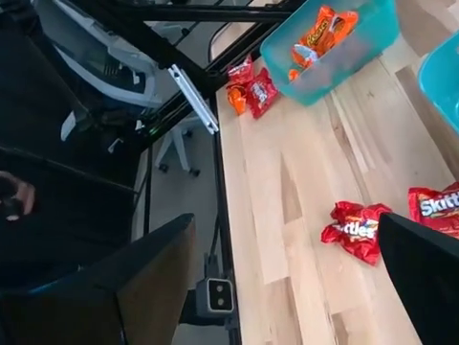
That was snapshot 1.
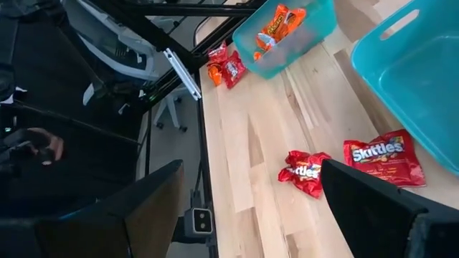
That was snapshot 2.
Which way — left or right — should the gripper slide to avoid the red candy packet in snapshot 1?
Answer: left
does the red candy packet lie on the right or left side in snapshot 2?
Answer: right
